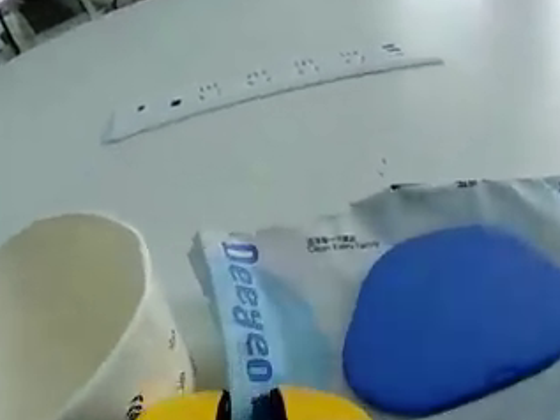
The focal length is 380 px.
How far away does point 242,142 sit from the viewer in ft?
0.801

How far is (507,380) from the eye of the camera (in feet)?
0.361

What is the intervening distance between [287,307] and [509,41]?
0.378m

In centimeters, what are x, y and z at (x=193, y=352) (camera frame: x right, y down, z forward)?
(-3.6, 6.0, 14.8)

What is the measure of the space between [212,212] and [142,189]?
0.191ft

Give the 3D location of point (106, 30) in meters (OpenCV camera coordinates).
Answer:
(-0.298, -0.327, 0.560)

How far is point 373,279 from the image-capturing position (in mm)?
144

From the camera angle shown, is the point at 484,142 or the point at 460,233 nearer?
the point at 460,233

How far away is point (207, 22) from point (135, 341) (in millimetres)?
478

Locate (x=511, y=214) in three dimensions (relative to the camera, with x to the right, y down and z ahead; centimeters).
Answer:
(11.3, 0.0, 15.6)

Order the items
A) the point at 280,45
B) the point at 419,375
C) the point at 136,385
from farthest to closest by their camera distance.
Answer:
the point at 280,45 > the point at 419,375 > the point at 136,385

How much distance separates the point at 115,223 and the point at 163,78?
0.972 feet

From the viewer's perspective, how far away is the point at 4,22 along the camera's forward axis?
2.233m

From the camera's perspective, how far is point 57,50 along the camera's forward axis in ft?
1.866

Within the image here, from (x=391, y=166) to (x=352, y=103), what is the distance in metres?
0.074

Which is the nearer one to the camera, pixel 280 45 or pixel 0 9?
pixel 280 45

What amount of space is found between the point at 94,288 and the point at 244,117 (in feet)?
0.642

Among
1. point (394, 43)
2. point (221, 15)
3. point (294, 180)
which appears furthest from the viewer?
point (221, 15)

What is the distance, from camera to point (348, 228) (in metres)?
0.161

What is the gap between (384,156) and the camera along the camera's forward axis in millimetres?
216

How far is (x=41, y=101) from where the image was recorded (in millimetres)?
391

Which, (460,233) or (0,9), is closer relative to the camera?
(460,233)

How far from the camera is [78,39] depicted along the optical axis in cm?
58.0
